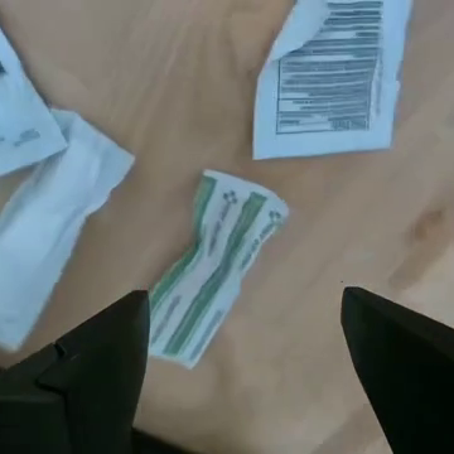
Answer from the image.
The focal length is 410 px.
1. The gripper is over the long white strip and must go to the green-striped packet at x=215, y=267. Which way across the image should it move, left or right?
Right
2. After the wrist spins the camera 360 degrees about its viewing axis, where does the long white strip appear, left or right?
Left
